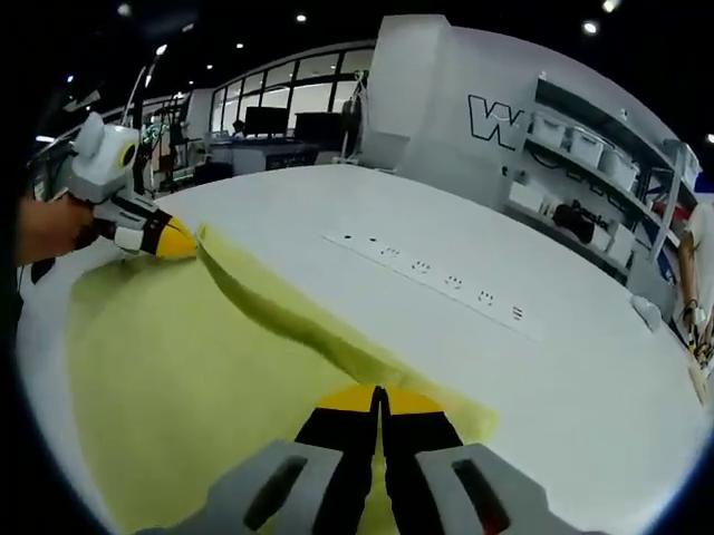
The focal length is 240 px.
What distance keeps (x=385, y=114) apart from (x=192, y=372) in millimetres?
2460

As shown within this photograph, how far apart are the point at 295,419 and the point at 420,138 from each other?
94.50 inches

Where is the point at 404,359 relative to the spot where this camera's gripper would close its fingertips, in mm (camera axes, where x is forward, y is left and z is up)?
(30, -13, -1)

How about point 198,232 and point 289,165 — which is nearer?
point 198,232

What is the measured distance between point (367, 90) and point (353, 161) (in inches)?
32.22

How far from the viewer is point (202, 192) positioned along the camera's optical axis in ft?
1.34

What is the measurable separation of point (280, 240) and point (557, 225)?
1.83 meters

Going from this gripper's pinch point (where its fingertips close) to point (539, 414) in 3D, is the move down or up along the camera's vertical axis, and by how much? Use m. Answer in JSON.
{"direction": "down", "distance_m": 0.047}

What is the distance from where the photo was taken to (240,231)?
10.84 inches

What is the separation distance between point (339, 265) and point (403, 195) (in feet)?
1.29

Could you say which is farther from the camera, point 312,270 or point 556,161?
point 556,161

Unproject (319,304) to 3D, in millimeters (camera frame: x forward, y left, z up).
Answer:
(185, 40, -21)

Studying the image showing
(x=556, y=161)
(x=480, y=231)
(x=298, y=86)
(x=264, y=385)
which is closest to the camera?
(x=264, y=385)

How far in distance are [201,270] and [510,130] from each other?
251.1 centimetres

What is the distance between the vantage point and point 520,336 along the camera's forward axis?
19.5cm

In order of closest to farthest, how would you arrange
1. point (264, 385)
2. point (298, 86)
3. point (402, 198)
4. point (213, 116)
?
point (264, 385), point (402, 198), point (298, 86), point (213, 116)

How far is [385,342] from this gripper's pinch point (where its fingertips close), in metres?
0.04

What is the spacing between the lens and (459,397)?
5.14 inches

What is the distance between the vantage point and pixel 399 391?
98 mm

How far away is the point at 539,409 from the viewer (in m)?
0.12

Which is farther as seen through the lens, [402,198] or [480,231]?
[402,198]

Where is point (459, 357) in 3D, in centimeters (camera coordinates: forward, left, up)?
(16.5, -6.8, -6.0)

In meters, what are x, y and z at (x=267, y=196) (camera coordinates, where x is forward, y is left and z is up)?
(0.408, 0.199, 0.161)

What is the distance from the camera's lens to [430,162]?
214.5 cm

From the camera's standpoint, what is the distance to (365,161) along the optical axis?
81.52 inches

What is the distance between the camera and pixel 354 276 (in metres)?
0.23

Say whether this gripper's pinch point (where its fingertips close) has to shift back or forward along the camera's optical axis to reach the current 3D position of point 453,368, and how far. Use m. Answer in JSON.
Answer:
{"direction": "forward", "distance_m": 0.028}
